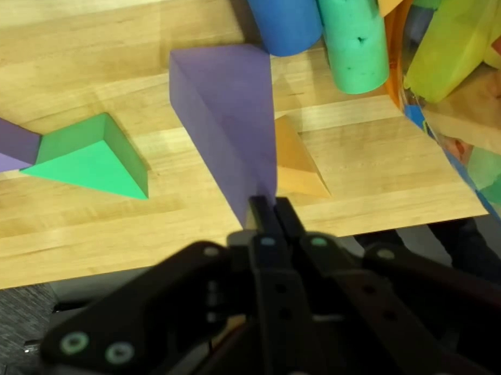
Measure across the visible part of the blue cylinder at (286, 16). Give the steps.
Real size ≈ 3.8 cm
Opposite edges: (256, 24), (318, 9)
Apparent size = √((318 - 256)² + (24 - 9)²) = 64 px
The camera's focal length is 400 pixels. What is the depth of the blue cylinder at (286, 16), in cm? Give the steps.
Distance = focal length · real size / apparent size = 400 · 3.8 / 64 = 23.8 cm
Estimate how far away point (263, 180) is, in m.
0.17
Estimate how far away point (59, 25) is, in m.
0.26
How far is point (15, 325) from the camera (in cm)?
251.1
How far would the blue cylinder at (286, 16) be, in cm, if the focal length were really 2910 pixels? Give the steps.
Distance = focal length · real size / apparent size = 2910 · 3.8 / 64 = 172.8 cm
